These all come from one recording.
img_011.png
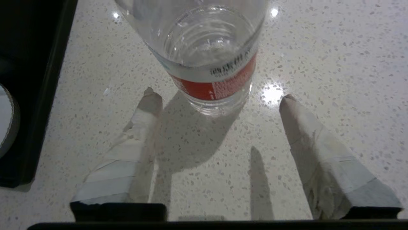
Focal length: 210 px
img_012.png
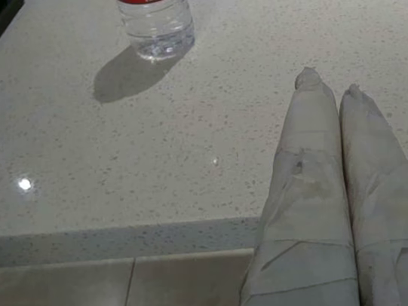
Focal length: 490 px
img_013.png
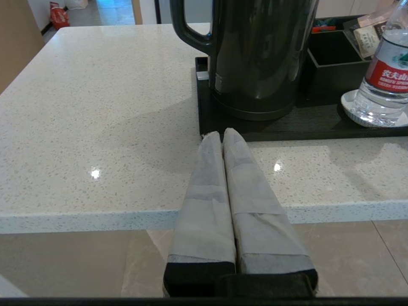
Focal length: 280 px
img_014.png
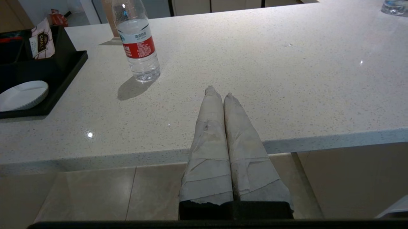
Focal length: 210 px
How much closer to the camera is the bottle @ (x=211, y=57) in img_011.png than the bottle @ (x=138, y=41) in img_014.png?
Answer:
308 mm.
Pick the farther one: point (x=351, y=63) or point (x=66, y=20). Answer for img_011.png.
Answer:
Point (x=66, y=20).
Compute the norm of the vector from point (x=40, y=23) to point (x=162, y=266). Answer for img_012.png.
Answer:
Approx. 905 mm.
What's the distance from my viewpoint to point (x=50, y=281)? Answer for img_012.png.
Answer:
Approx. 1415 mm.
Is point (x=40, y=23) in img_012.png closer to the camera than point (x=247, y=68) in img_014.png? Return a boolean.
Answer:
False
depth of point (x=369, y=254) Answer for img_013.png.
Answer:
Approx. 1147 mm.
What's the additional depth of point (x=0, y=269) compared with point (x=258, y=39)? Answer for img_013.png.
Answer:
Approx. 79 mm.
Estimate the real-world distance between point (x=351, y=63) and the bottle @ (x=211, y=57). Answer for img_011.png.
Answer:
Approx. 167 mm.
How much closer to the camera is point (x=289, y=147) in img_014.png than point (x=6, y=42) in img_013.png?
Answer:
1164 mm.
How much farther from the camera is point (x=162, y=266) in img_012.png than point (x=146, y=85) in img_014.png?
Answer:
904 mm.
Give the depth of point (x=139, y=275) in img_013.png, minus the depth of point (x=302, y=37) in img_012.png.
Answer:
660 mm.
